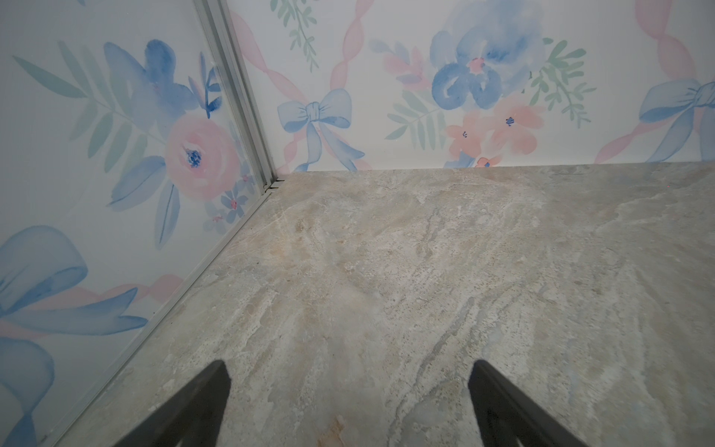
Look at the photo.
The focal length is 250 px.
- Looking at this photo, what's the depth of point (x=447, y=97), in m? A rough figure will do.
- 0.41 m
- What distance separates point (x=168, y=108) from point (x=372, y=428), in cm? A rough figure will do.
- 42 cm
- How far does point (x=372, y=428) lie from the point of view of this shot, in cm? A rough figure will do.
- 16 cm
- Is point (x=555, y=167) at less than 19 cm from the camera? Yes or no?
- No
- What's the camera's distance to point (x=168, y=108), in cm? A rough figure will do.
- 34 cm
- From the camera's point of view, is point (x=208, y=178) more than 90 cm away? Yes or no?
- No
